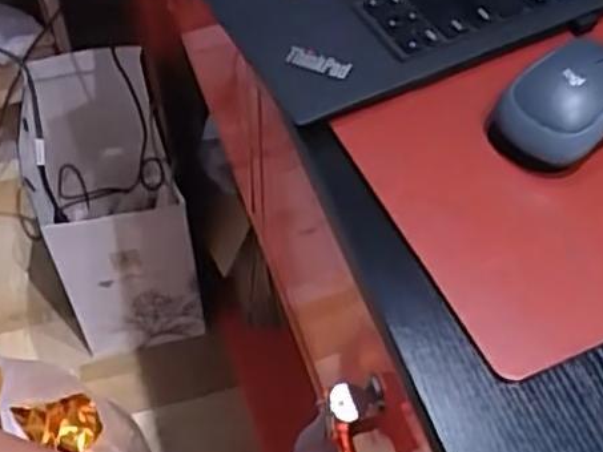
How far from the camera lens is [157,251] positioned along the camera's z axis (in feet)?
3.42

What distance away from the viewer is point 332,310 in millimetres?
1246

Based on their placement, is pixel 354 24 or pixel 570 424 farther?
pixel 354 24

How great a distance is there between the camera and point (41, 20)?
1.27 meters

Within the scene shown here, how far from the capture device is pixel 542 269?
1.240 feet

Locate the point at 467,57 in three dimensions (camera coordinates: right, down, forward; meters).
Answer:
(0.092, -0.093, 0.453)

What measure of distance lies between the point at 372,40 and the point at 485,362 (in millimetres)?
197

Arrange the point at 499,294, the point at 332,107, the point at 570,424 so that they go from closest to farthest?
1. the point at 570,424
2. the point at 499,294
3. the point at 332,107

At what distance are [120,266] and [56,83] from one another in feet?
0.97

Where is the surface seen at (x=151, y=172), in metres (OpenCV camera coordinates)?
(-0.208, -0.074, 1.126)

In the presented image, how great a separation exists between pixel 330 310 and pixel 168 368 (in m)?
0.26

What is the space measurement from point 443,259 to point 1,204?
1117 millimetres

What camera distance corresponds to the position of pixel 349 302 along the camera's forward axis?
4.089ft

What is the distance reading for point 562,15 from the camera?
45.7 cm

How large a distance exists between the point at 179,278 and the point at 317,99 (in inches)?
27.70

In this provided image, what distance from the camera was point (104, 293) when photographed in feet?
3.60

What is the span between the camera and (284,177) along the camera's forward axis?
40.68 inches

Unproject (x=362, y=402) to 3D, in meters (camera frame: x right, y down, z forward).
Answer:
(0.032, 0.091, 0.420)

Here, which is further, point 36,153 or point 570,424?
point 36,153

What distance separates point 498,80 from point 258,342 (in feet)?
2.65

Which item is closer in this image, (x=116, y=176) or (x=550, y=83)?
(x=550, y=83)

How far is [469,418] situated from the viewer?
1.084ft

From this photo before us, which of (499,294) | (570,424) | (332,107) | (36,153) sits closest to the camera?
(570,424)
